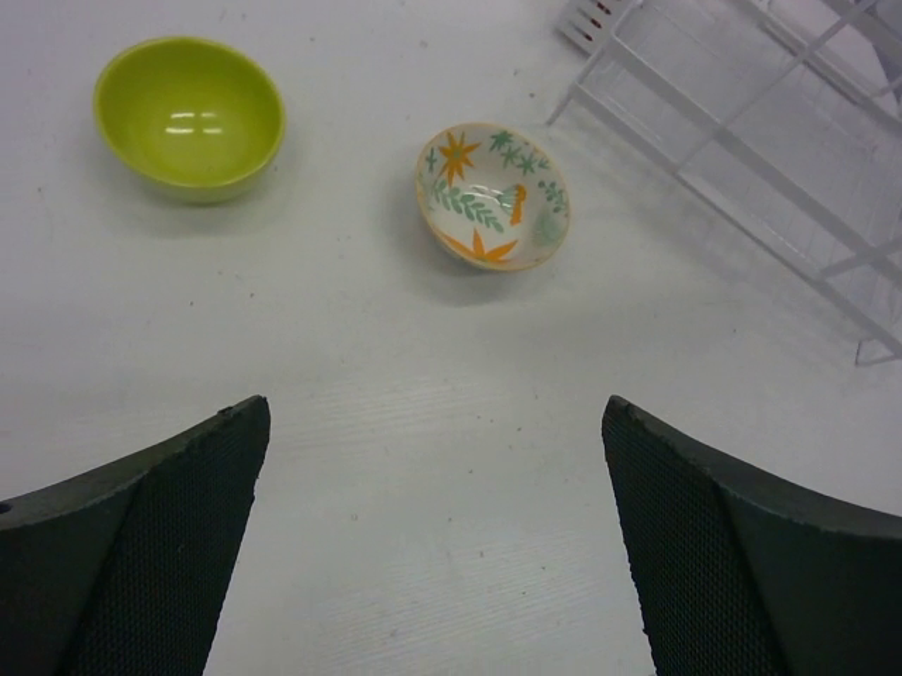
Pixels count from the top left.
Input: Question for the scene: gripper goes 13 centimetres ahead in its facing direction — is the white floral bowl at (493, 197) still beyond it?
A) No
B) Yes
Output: B
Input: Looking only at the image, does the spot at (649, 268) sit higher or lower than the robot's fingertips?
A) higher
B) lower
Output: A
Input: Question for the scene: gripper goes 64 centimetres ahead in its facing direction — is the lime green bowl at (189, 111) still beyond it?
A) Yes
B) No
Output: B
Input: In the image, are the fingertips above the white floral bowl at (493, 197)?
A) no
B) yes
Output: A
